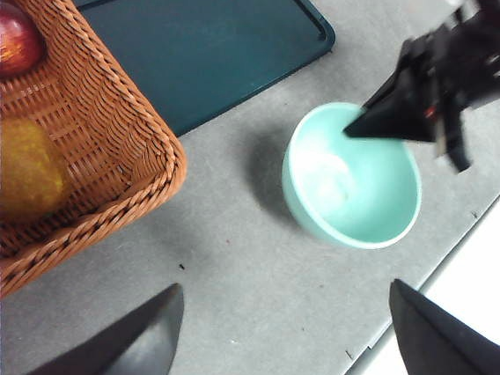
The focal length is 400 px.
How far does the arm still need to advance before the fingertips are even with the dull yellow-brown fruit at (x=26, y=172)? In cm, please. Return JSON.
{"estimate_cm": 14.7}
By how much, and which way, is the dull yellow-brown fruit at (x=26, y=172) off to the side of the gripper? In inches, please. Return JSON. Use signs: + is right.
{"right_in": -6.8}
